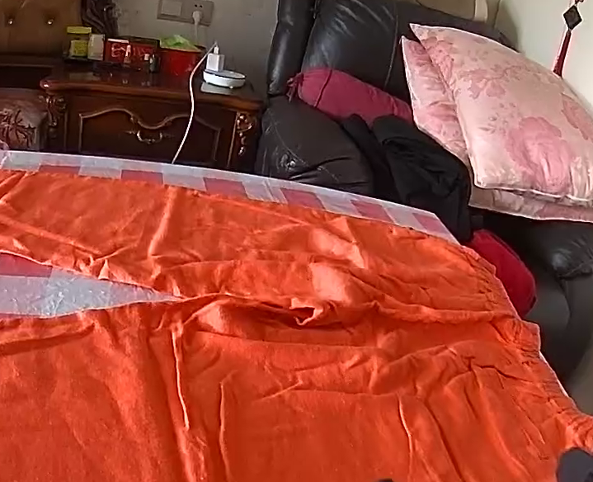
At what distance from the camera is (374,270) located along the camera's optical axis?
1.923ft

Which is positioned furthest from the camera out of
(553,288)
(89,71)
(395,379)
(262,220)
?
(89,71)

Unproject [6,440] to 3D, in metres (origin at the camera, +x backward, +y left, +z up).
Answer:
(-0.270, 0.183, -0.125)

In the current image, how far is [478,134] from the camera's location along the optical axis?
3.448ft

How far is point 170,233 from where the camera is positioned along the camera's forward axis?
542 millimetres

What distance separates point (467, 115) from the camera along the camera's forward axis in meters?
1.090

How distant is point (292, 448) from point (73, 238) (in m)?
0.314

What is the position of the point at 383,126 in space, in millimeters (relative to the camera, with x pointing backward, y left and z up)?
(-1147, -206, 262)

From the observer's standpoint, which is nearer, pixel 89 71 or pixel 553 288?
pixel 553 288

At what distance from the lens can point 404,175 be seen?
104.6cm

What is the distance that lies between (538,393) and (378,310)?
201 millimetres

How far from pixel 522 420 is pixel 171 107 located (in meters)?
1.099

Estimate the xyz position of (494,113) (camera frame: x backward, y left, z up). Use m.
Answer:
(-1.056, -0.449, 0.292)

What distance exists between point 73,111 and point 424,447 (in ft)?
3.834

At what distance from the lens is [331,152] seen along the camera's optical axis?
99.8 cm

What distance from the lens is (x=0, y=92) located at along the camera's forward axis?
53.54 inches

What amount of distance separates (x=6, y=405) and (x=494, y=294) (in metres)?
0.578

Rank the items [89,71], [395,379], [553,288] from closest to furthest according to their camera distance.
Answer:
[395,379]
[553,288]
[89,71]

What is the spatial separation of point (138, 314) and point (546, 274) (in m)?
1.047

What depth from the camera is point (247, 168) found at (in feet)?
4.580

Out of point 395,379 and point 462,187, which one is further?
point 462,187

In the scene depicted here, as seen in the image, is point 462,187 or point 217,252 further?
point 462,187

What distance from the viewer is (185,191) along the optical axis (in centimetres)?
65.1
